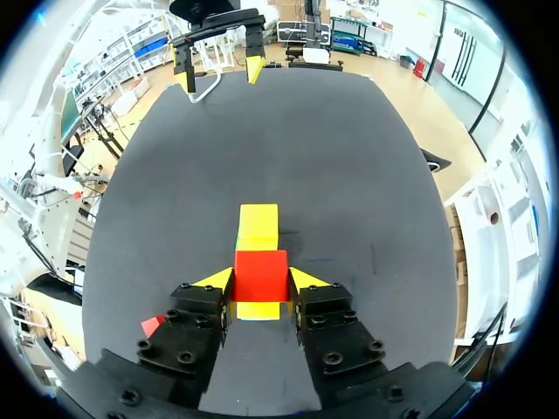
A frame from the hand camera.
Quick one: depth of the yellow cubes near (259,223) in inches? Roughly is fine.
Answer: 6 inches
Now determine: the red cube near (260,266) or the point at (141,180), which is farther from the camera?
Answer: the point at (141,180)
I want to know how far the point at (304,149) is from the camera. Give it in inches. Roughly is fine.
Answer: 11 inches
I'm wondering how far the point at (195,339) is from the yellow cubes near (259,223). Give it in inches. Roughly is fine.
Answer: 4 inches
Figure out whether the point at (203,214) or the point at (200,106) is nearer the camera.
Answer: the point at (203,214)
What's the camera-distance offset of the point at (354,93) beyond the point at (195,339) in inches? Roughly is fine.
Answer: 13 inches
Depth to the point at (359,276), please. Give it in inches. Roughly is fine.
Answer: 8 inches
